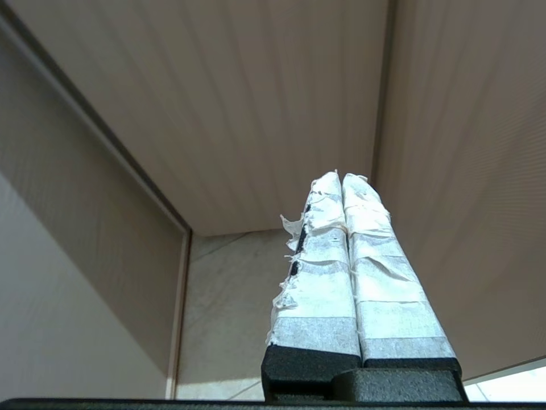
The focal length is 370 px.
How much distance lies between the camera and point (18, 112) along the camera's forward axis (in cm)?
47.6

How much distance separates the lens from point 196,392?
79.2cm

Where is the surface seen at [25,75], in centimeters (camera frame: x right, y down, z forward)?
(-31.0, -16.4, 49.6)

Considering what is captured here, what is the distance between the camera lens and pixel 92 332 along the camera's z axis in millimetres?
564

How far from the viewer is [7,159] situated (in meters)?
0.450

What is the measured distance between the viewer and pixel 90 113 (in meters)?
0.602

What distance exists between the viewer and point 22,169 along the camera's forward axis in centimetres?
47.0

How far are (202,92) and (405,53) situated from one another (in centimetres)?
28.0

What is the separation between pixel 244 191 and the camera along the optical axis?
76.4 centimetres

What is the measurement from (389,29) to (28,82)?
464mm

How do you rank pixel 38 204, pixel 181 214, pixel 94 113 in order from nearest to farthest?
1. pixel 38 204
2. pixel 94 113
3. pixel 181 214

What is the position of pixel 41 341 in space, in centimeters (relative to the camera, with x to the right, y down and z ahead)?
(-27.7, 16.6, 46.8)

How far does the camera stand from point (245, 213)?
33.26 inches

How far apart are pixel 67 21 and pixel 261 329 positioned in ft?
2.181

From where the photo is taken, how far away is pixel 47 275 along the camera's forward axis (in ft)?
1.601

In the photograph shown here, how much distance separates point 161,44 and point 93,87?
0.125 m

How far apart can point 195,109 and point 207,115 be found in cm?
1.9

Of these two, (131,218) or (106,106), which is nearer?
(106,106)

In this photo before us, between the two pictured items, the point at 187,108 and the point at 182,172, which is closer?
the point at 187,108

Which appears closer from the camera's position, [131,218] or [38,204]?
[38,204]

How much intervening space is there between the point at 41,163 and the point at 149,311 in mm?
358

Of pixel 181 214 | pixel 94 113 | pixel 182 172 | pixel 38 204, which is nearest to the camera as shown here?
pixel 38 204

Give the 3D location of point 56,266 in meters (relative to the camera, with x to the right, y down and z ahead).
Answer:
(-0.281, 0.080, 0.505)
